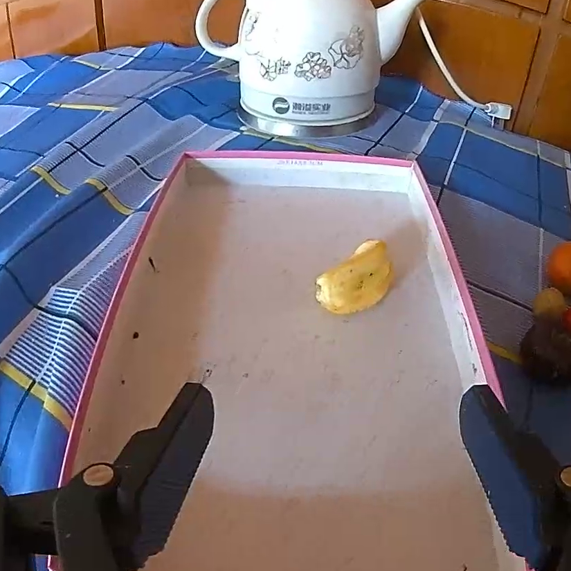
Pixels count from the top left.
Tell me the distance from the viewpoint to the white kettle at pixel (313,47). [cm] 34.3 centimetres
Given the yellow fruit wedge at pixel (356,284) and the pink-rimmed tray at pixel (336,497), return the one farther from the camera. the yellow fruit wedge
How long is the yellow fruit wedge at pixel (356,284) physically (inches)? 1.7 inches
